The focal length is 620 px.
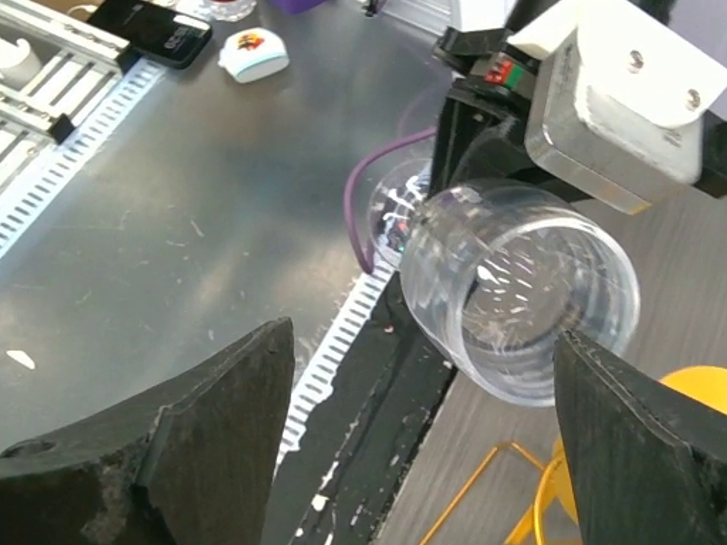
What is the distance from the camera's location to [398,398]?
1.975 feet

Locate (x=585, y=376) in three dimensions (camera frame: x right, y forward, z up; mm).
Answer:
(43, 113, -20)

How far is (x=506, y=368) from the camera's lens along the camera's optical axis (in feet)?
0.61

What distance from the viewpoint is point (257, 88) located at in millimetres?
755

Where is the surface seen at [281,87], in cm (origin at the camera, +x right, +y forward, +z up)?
(-9.7, 75.6, 22.4)

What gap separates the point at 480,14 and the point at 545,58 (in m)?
0.30

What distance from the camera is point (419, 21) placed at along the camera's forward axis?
796 millimetres

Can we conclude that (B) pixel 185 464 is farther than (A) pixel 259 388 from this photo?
No

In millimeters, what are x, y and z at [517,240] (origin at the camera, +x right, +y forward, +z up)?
(47, 182, 10)

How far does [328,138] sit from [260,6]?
8.93 inches

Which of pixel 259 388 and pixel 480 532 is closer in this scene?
pixel 259 388

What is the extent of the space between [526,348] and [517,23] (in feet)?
0.42

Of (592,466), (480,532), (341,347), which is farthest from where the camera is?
(341,347)

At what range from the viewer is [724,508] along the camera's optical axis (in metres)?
0.06

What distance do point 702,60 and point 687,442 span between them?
129 mm

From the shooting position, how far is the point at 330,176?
70.4 centimetres

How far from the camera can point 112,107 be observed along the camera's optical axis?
2.454 feet

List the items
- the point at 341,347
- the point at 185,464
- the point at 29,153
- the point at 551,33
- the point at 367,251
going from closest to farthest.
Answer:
the point at 185,464 < the point at 551,33 < the point at 341,347 < the point at 367,251 < the point at 29,153

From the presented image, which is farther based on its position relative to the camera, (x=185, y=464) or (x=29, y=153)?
(x=29, y=153)

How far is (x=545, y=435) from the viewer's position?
583 mm

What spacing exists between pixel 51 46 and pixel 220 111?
0.23 m

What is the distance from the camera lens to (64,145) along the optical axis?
728mm
